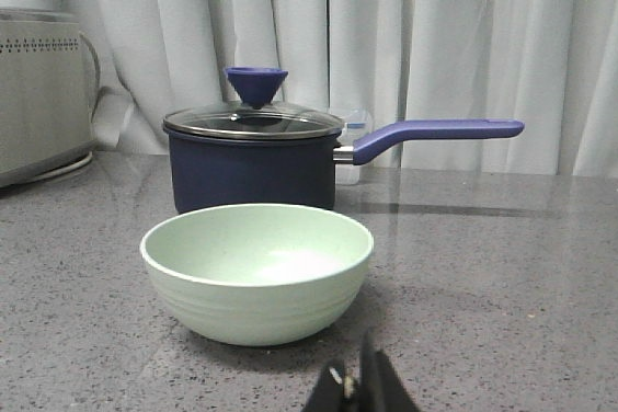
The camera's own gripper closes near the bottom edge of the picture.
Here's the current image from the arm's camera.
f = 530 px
distance left right from fingers to the green bowl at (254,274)? Measure in cm. -> Left 6.6 cm.
What's the z-distance of the green bowl from the camera? Measure in cm. -> 36.9 cm.
